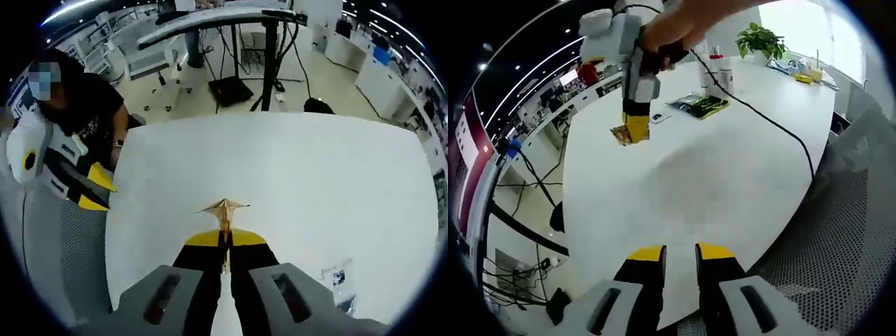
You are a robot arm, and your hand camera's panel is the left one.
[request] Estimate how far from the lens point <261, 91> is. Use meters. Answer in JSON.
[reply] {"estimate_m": 1.427}
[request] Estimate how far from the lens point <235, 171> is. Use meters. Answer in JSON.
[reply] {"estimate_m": 0.212}
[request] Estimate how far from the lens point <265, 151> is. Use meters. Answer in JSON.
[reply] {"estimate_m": 0.224}
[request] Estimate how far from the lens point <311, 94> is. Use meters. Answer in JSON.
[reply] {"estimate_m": 1.406}
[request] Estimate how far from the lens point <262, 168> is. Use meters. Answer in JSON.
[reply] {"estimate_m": 0.211}
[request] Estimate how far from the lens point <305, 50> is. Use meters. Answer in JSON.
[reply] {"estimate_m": 1.132}
